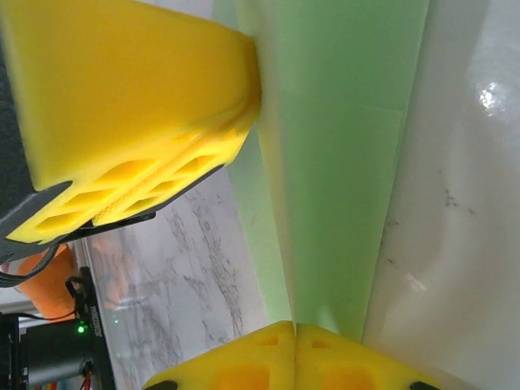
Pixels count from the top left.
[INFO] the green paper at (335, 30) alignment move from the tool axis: 1cm right, 7cm up
